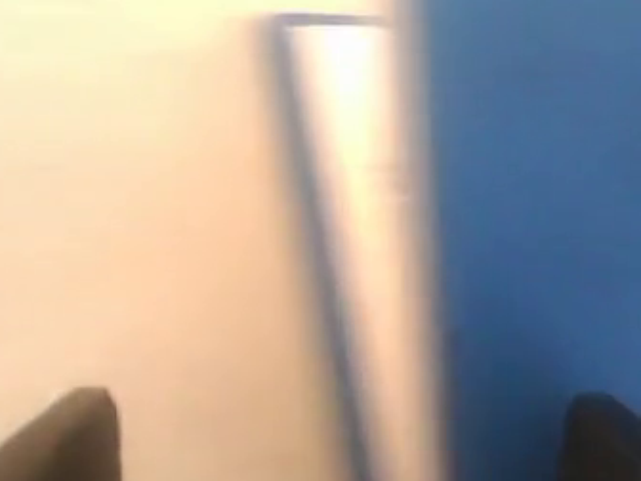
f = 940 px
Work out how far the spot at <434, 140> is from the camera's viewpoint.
0.18m
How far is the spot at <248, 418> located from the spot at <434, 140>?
0.06m
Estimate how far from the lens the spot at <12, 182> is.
0.16m
